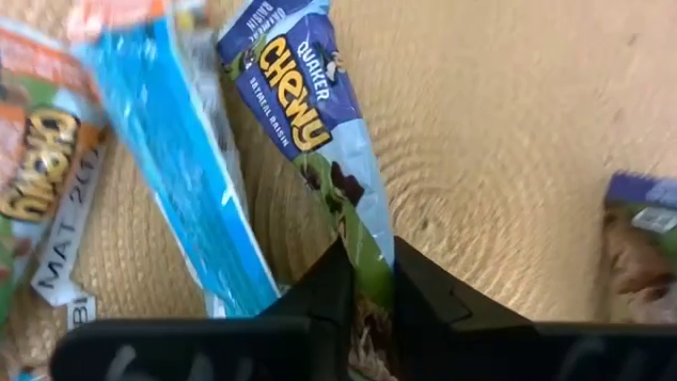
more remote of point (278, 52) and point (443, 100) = point (443, 100)
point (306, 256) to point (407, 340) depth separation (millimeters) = 43
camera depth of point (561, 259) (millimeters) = 134
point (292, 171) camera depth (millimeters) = 123
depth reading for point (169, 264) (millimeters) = 120
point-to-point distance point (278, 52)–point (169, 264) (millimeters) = 81
